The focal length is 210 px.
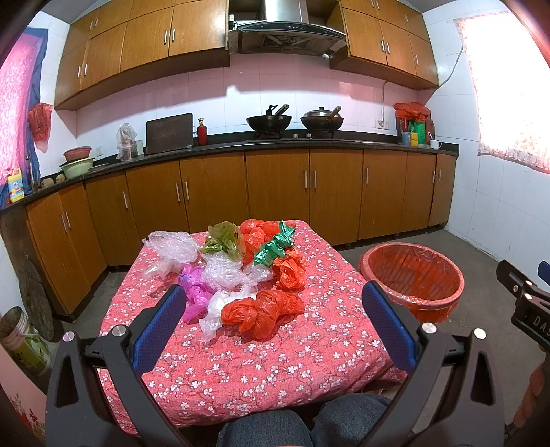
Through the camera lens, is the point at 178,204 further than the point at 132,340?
Yes

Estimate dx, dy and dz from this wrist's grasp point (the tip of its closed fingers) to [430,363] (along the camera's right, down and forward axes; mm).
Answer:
(53, 12, -86)

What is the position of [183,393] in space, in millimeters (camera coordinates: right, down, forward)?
(-120, 222, 192)

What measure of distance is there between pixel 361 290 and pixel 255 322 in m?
0.220

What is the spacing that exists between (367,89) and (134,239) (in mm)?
2339

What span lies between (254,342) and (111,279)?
1509mm

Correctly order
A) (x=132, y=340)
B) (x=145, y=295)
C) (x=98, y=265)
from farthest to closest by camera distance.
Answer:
1. (x=98, y=265)
2. (x=145, y=295)
3. (x=132, y=340)

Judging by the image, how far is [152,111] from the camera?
1.392 m

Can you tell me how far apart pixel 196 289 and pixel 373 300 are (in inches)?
12.84

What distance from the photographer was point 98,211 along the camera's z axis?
1.073 metres

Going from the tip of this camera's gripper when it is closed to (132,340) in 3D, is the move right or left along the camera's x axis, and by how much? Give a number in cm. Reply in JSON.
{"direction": "left", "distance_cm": 5.6}

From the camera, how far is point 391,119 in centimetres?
173.3

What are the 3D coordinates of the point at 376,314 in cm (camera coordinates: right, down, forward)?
(5.0, 4.4, 9.0)

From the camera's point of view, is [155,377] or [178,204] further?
[178,204]

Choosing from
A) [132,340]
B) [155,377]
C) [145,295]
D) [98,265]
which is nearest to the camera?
[132,340]

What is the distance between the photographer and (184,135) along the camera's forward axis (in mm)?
1476

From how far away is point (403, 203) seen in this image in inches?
56.60

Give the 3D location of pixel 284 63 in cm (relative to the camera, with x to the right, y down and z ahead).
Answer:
(8.1, -137.4, 143.3)

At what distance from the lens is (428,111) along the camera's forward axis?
1542mm

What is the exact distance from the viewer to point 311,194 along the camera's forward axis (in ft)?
4.235

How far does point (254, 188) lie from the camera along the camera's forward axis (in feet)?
3.998

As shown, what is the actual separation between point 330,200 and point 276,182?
0.369m

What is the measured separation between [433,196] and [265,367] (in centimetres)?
190.8

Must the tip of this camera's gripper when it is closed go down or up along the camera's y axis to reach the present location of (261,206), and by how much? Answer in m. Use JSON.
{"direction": "up", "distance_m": 0.143}

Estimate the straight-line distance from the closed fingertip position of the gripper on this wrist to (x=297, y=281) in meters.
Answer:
0.256

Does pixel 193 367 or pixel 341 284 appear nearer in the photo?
pixel 193 367

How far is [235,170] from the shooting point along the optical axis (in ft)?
3.813
